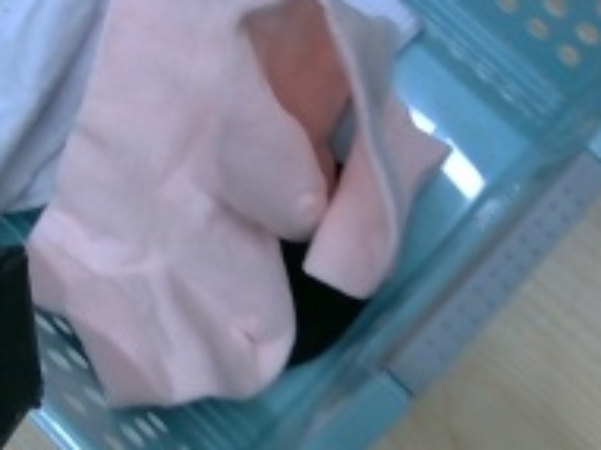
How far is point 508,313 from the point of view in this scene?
252 mm

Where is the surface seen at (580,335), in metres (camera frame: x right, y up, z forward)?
(0.104, -0.041, 0.251)

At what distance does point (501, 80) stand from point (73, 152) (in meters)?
0.16

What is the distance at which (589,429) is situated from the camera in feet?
0.80

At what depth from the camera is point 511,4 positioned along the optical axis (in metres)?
0.25

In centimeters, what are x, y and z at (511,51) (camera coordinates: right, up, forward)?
(8.2, 6.7, 26.5)

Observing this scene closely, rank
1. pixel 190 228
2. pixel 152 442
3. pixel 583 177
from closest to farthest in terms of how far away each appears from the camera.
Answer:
pixel 583 177 → pixel 152 442 → pixel 190 228

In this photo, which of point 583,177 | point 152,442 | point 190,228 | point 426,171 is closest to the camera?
point 583,177

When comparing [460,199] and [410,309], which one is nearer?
[410,309]

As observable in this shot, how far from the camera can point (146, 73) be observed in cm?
22.7

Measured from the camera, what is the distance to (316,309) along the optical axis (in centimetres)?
23.6

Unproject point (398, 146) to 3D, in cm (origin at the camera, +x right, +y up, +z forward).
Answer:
(3.2, 2.6, 22.4)

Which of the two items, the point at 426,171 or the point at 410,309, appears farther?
the point at 426,171

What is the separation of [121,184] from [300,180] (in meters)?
0.06

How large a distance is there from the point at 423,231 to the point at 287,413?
83 mm

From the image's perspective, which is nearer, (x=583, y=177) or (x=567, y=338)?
(x=583, y=177)

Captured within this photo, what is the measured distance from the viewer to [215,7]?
0.788 feet

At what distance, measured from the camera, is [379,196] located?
0.20 meters

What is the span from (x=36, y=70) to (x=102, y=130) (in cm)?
3.2

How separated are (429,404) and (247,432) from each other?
66mm

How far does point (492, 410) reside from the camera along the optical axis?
0.24 metres

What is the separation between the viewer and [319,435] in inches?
6.40

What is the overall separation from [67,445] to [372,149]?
114mm
